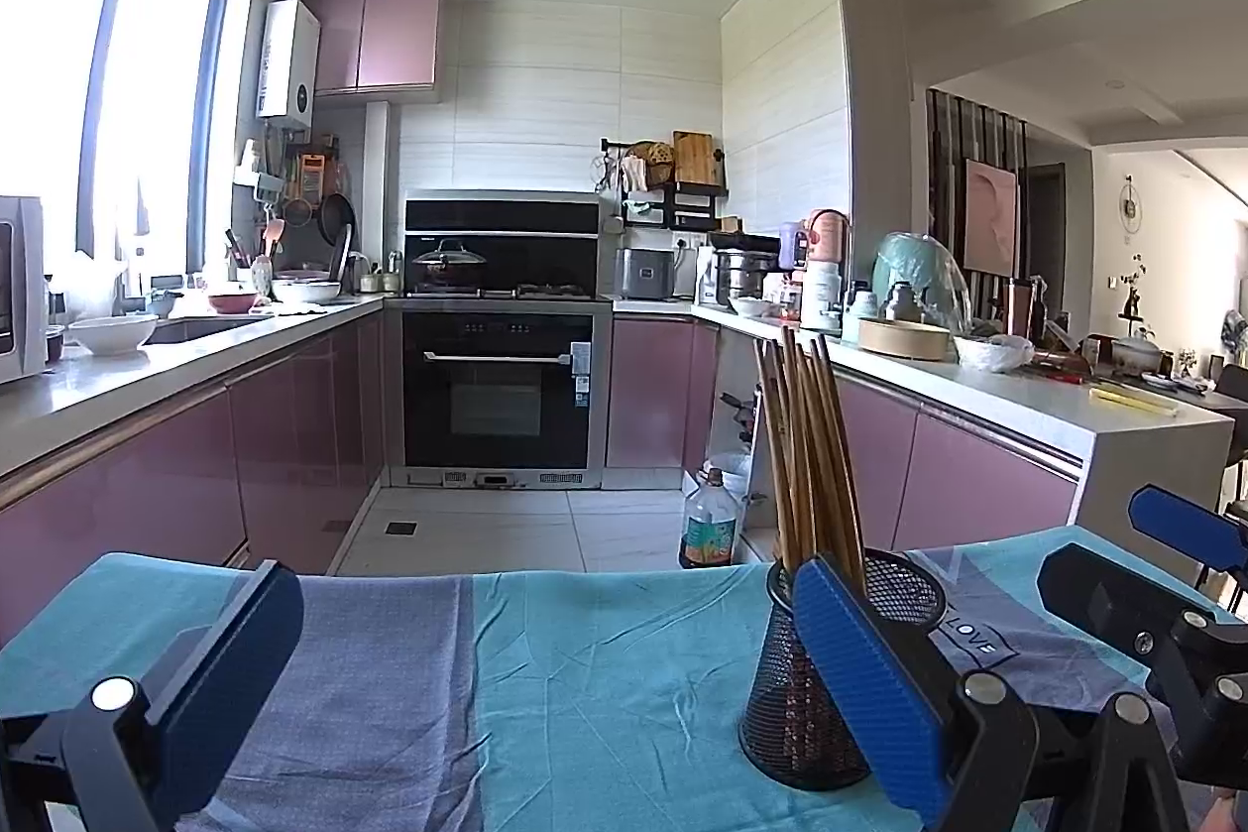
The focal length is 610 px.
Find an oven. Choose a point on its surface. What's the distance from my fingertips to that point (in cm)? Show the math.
Where the fingertips would meet: at (545, 548), depth ≈ 13.1 cm
Oven: at (489, 387), depth ≈ 242.6 cm
Forward = object depth - fingertip depth = 242.6 - 13.1 = 229.5 cm
Right of the fingertips ≈ -22.8 cm
Down from the fingertips ≈ -4.4 cm
Straight-line distance = √(forward² + right² + down²) = √(229.5² + (-22.8)² + (-4.4)²) = 230.7 cm
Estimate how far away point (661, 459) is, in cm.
253.4
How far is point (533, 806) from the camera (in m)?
0.227
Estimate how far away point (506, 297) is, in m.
2.368
